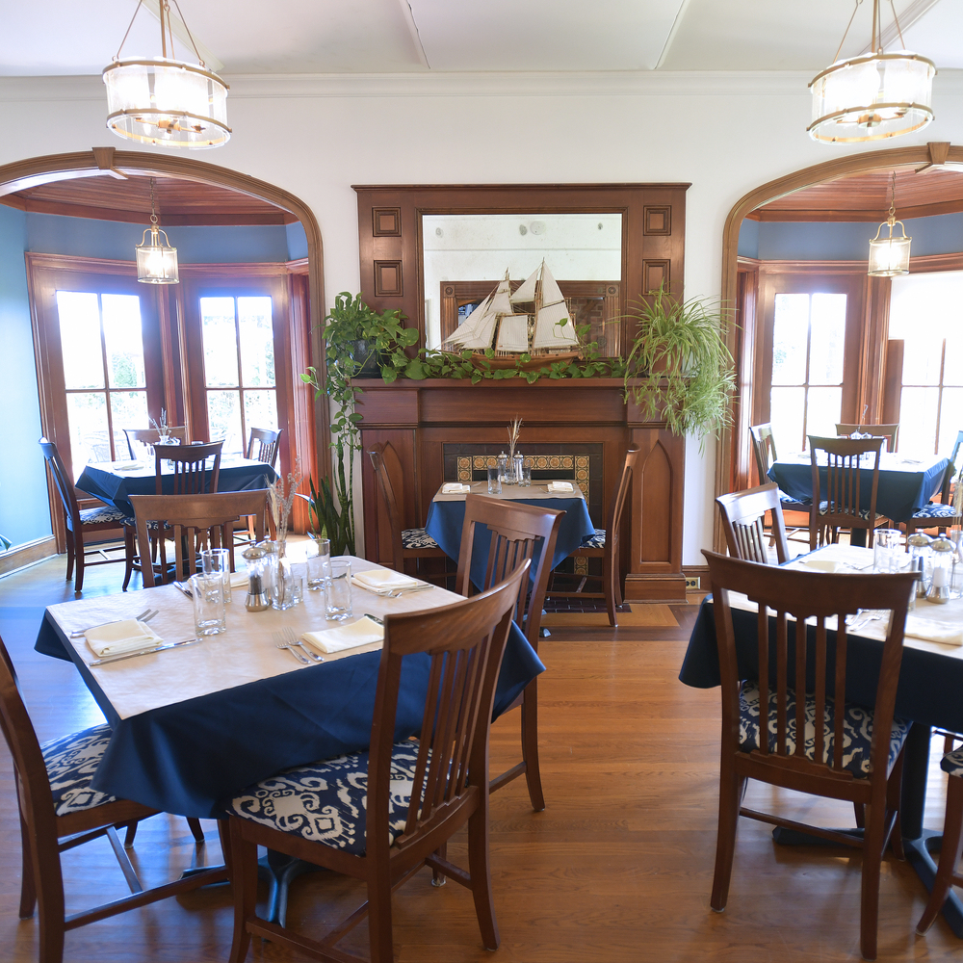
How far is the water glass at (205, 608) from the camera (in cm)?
200.6
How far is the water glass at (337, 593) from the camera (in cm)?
212.5
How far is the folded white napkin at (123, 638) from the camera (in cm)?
190.8
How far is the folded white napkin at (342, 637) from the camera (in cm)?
190.7
